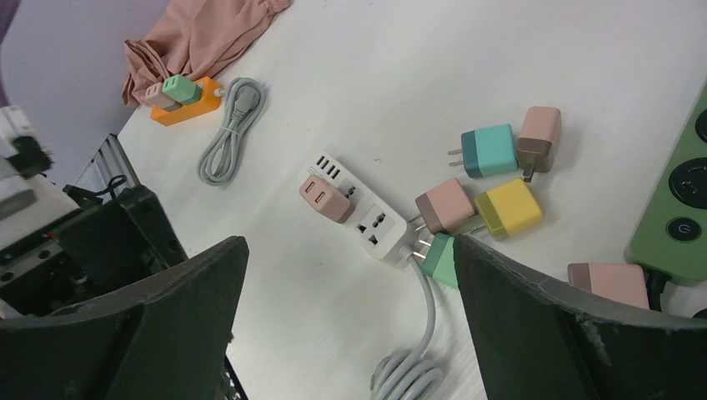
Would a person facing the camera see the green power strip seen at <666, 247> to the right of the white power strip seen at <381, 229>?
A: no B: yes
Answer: A
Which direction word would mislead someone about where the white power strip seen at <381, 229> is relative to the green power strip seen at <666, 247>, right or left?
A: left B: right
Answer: B
